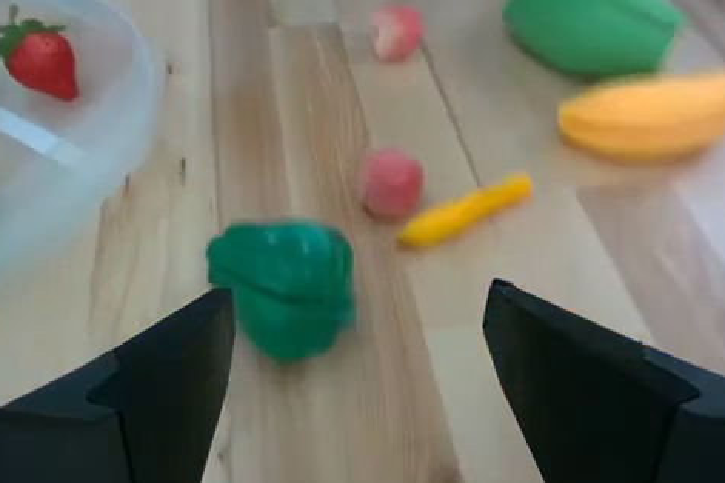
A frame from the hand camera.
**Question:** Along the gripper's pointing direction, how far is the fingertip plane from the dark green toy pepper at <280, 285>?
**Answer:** 47 mm

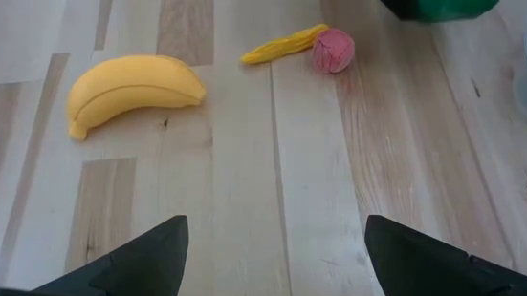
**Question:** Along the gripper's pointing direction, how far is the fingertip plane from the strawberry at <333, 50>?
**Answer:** 126 mm

